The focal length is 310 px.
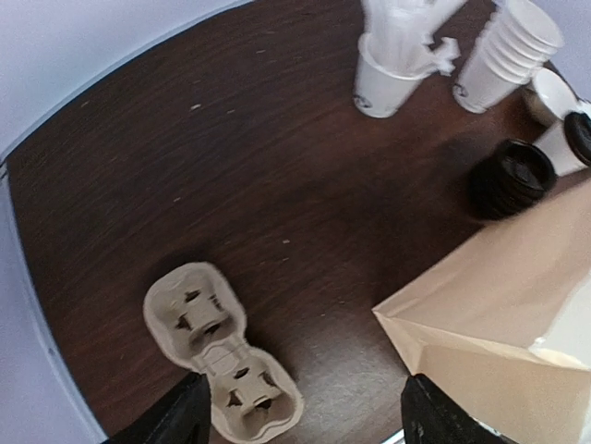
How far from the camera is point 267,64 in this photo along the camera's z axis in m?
0.430

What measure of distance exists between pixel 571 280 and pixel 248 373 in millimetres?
332

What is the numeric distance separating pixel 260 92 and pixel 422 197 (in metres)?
0.273

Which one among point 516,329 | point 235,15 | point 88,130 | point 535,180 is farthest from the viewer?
point 235,15

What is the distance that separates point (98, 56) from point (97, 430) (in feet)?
1.968

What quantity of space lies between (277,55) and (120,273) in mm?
392

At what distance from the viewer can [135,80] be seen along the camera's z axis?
41.8 cm

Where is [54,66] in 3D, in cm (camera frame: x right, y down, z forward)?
(-41.6, -27.6, 35.4)

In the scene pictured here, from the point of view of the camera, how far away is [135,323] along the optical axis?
346 mm

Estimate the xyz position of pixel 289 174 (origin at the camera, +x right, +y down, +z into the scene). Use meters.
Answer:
(-0.018, -0.073, 0.394)

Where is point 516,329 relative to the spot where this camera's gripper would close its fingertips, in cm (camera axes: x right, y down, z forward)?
(10.9, -0.2, 3.6)

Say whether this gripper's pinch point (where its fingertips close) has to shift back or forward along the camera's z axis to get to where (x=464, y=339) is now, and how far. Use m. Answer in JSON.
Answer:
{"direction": "forward", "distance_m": 0.074}

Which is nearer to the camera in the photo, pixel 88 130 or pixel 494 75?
pixel 494 75

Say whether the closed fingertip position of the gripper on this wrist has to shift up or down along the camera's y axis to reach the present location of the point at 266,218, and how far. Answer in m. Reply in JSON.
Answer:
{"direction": "up", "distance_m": 0.068}

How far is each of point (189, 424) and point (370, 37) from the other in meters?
0.353

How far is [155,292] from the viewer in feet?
1.028

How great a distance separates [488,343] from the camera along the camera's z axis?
14.1 centimetres

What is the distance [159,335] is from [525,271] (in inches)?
13.82

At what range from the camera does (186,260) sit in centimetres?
36.6

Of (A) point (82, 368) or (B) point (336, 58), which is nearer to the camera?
(A) point (82, 368)

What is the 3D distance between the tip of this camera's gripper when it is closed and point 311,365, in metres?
0.277

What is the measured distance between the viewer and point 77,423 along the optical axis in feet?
1.042

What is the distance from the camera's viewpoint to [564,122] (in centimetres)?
32.1

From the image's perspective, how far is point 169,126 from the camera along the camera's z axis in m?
0.402

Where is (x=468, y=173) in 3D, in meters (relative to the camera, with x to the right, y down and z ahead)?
(0.244, -0.085, 0.410)

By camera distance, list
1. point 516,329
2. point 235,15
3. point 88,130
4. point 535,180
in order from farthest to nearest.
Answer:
point 235,15, point 88,130, point 535,180, point 516,329

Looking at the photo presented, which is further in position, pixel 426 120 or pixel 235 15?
pixel 235 15
